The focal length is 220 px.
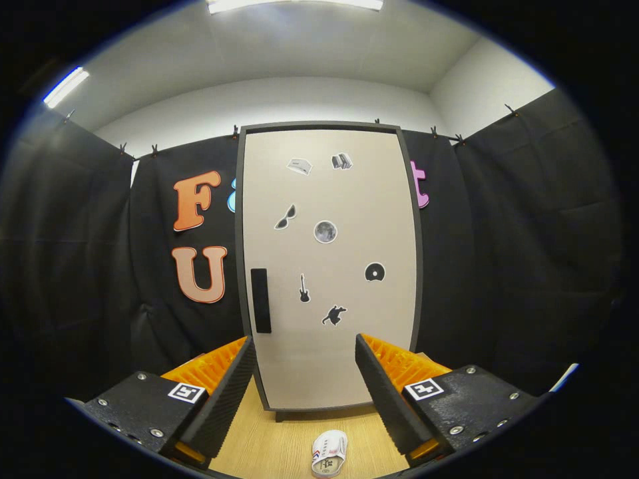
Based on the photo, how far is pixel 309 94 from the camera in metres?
1.189

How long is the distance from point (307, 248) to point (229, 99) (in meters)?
1.495

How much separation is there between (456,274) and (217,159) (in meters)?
1.419

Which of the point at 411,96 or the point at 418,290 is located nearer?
the point at 418,290

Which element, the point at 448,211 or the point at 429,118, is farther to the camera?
the point at 429,118

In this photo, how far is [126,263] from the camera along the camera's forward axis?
0.772m

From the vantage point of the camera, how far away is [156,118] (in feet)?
3.594

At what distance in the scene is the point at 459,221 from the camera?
0.985 metres

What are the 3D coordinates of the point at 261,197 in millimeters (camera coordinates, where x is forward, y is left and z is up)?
(430, 117, 99)

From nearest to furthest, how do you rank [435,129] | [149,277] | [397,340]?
[397,340] → [149,277] → [435,129]

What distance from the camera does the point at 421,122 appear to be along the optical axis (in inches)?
49.04

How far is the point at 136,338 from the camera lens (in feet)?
2.197

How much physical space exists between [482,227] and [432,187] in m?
0.382

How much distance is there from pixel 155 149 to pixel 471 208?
194.9 centimetres

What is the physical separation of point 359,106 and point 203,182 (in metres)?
1.140

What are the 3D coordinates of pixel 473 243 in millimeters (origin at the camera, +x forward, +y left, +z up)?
(976, -843, -16)

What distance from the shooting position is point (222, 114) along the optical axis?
111.2 centimetres

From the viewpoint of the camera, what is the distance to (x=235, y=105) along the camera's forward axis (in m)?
1.131

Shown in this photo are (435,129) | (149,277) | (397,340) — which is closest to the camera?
(397,340)

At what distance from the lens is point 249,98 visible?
1149 millimetres

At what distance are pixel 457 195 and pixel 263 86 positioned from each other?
1.535 m

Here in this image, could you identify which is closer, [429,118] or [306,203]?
[306,203]

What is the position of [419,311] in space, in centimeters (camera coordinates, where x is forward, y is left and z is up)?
(45.1, -23.7, -18.9)
